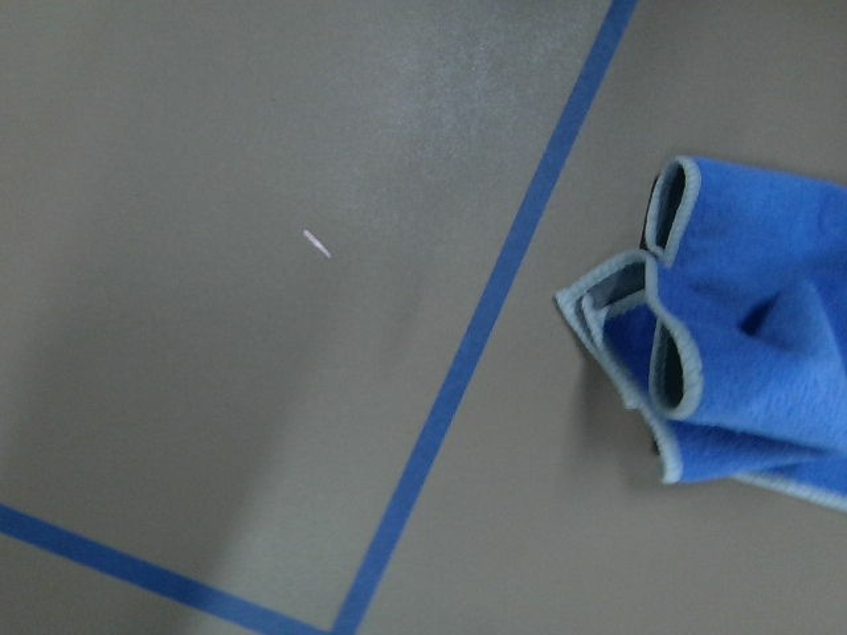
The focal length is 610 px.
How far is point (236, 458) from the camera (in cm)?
24.4
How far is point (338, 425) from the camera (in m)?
0.249
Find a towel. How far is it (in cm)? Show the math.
Pixel: (757, 237)
Edge pixels: (702, 159), (702, 479)
Apparent span = 479 − 159 = 320 px
Real span ≈ 12.9 cm
Distance from the camera = focal length × real span / apparent span = 610 × 12.9 / 320 = 24.6 cm
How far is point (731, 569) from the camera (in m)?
0.269
